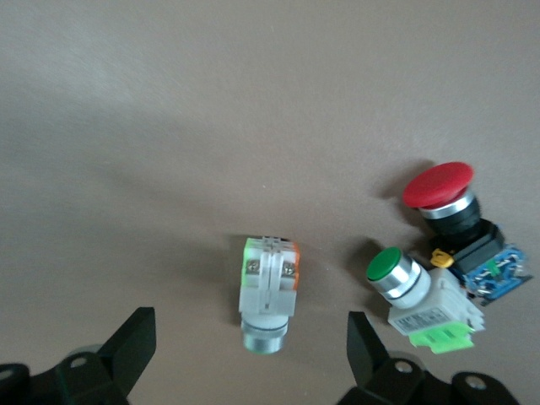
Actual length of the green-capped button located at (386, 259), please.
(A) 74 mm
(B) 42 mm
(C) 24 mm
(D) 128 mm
(C) 24 mm
